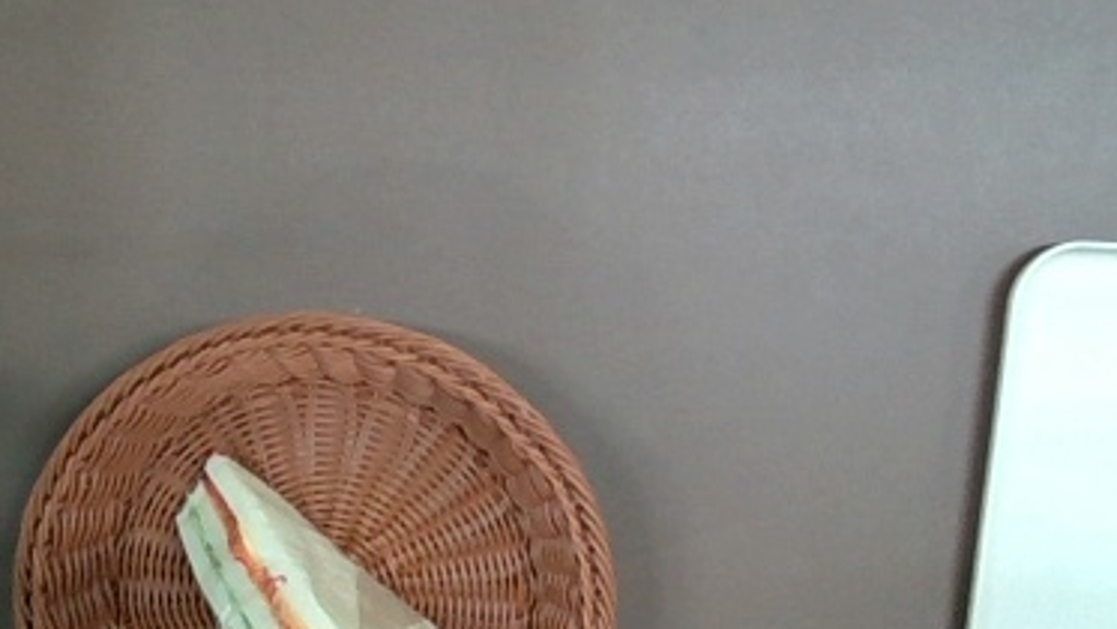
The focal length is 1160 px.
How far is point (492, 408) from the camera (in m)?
0.55
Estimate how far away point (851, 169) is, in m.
0.58
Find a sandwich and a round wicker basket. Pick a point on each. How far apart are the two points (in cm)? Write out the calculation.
Sandwich: pixel (300, 597), depth ~ 51.7 cm
Round wicker basket: pixel (507, 453), depth ~ 57.5 cm
Difference across the image ~ 11.2 cm
Depth difference = 57.5 - 51.7 = 5.8 cm
Distance = sqrt(difference across the image**2 + depth difference**2) = sqrt(11.2**2 + 5.8**2) = 12.6 cm
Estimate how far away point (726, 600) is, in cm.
62.8
